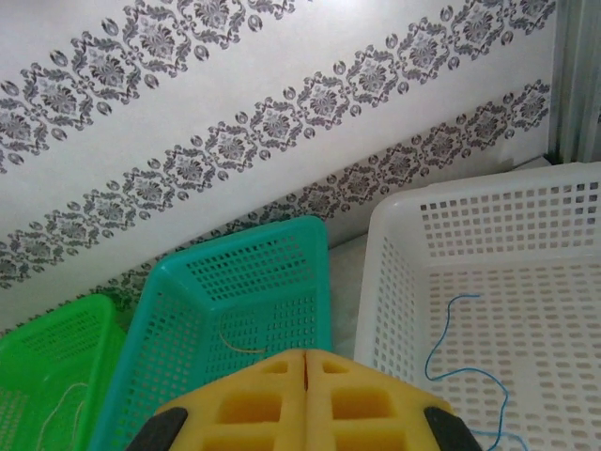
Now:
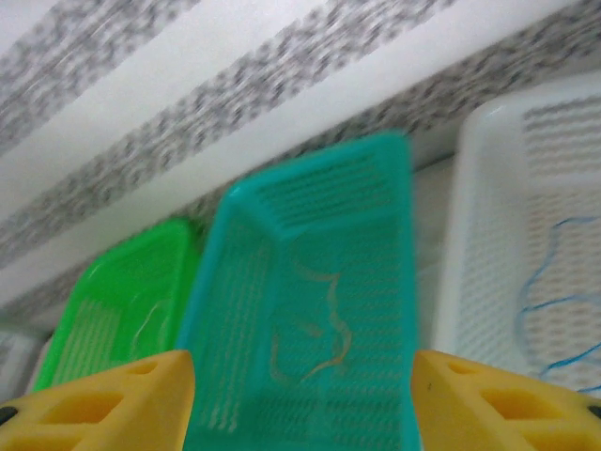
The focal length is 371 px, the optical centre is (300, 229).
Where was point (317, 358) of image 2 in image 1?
hidden
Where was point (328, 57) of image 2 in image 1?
[253, 150]
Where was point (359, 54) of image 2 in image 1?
[282, 149]
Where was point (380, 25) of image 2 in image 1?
[299, 127]
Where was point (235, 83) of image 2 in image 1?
[166, 168]
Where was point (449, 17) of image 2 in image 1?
[356, 123]
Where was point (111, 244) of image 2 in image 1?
[23, 321]
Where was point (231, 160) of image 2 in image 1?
[160, 236]
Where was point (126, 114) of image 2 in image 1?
[51, 193]
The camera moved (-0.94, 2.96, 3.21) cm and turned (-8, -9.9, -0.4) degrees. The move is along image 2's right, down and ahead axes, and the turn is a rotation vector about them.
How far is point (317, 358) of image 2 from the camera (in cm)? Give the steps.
Match in image 1: hidden, so can't triangulate
Estimated depth ≈ 41.7 cm
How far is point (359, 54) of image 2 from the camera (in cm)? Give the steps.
Match in image 1: (282, 149)
Lens distortion: small
With the camera's turn undone = (282, 149) rotated by (8, 9.9, 0.4) degrees = (348, 92)
Disparity in y = 92 - 54 = 38 px
Pixels from centre = 92 - 229 = -137 px
Depth = (focal length * move down - pixels from centre * move ahead) / disparity = (371 * 2.96 - (-137) * 3.21) / 38 = (1098.16 - (-439.77)) / 38 = 1537.93 / 38 = 40.5 cm
